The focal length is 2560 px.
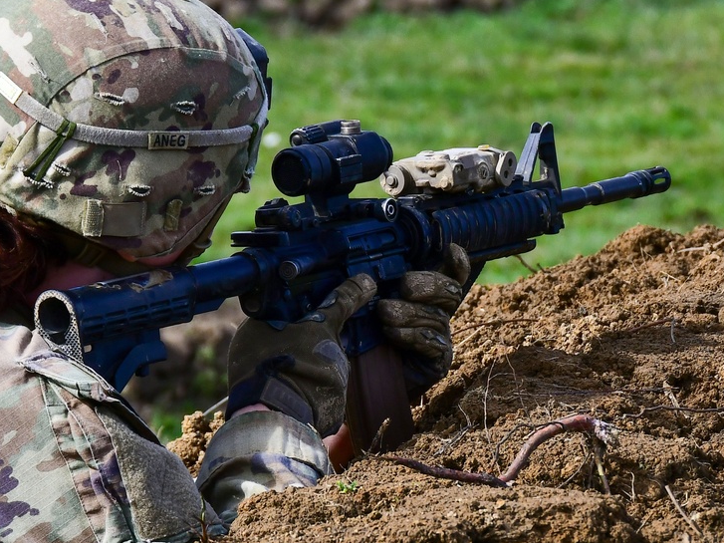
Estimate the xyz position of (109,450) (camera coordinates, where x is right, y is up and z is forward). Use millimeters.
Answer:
(-550, -389, 5559)

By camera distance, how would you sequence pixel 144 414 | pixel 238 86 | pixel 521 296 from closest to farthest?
1. pixel 238 86
2. pixel 521 296
3. pixel 144 414

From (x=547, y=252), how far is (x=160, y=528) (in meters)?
12.6

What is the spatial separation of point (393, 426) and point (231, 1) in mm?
26167

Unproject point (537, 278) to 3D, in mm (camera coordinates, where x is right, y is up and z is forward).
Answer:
(762, -30, 11142)

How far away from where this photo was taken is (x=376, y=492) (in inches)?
234

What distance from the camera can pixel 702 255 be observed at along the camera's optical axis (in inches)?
434

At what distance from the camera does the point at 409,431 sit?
805 centimetres

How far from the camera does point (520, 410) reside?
24.5ft

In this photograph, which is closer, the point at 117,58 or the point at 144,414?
the point at 117,58

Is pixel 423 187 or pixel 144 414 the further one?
pixel 144 414

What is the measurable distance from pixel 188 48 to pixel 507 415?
5.20 feet

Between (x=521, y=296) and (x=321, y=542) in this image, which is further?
(x=521, y=296)

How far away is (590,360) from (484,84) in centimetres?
1885

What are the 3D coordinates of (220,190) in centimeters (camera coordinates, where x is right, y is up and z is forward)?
(-38, 22, 693)

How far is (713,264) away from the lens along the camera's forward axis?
35.1ft

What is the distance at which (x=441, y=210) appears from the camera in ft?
28.6

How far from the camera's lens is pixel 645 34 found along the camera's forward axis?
29.5 metres

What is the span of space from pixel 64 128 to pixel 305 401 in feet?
4.13

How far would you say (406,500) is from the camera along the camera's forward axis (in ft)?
19.4

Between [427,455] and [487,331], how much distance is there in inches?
109

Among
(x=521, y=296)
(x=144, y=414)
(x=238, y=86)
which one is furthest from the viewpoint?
(x=144, y=414)

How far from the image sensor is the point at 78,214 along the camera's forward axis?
251 inches
